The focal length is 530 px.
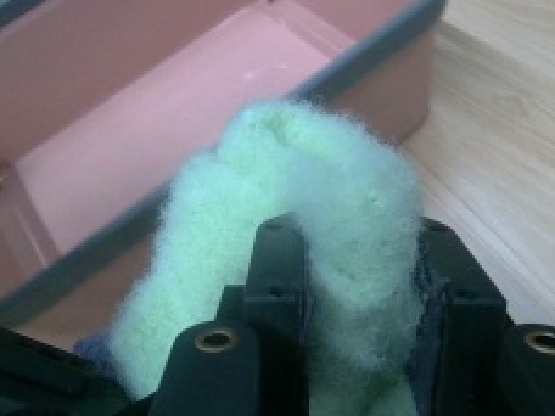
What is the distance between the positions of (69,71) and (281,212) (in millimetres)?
298

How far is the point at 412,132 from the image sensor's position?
29.8cm

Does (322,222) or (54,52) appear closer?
(322,222)

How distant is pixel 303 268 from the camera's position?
0.268 feet

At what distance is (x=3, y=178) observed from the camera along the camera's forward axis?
0.35m

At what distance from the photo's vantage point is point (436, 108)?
0.30 m

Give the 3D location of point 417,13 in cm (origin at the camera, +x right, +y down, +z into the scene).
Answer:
(5.9, -8.2, 22.4)

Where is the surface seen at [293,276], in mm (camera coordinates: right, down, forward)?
(2, 10, 79)

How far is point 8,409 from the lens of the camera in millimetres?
94

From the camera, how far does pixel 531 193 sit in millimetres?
260

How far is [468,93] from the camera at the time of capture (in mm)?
304

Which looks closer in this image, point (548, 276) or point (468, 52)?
point (548, 276)

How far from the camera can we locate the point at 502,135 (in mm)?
284

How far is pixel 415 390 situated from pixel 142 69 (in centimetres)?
33.6

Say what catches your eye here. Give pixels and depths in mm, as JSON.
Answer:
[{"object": "sock", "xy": [320, 188], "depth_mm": 95}, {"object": "bin", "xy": [149, 100], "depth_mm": 362}]

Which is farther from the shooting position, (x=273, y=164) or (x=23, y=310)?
(x=23, y=310)

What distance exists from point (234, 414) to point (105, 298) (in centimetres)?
18.0
